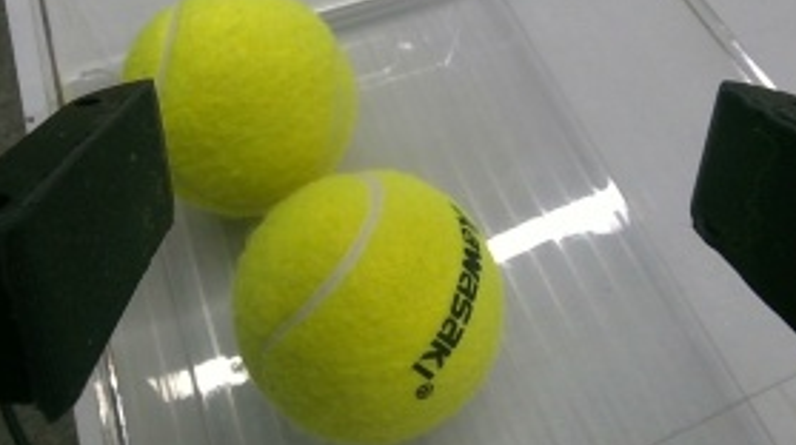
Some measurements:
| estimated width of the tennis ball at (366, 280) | 6 centimeters |
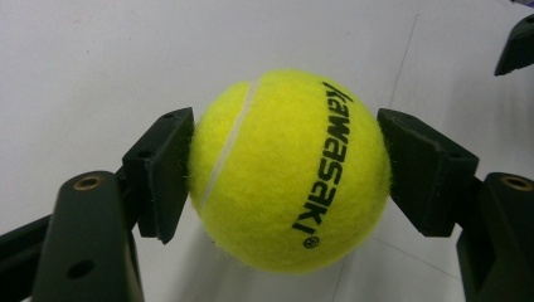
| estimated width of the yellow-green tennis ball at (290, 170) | 6 centimeters |
